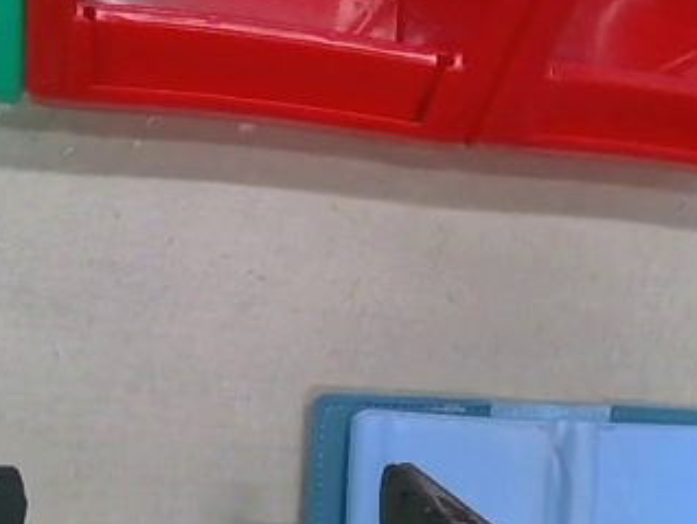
Input: how far away is the surface at (533, 27) from the camera in this shot
I need it in metres. No need to be exact.
Output: 0.23m.
Input: Find the depth of the surface at (14, 253). I need it in metres. No need to be exact.
Output: 0.23m.
Input: Need depth of the surface at (31, 240) from the camera. I need it in metres. No need to be exact.
Output: 0.24m.
Input: What is the true 3D distance from the surface at (680, 242) to the surface at (14, 253) in metres? No need to be exact.
Output: 0.22m.
Input: depth of the surface at (172, 415)
I need it in metres. No need to be exact.
Output: 0.24m.
Input: Distance from camera: which is greater, the surface at (680, 242) or the surface at (435, 110)?
Output: The surface at (680, 242).
